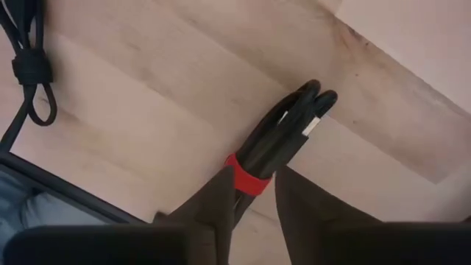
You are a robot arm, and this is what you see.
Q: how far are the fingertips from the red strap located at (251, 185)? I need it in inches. Close to 1.4 in.
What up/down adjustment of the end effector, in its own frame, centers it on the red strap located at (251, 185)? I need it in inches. Move 0.9 in down.
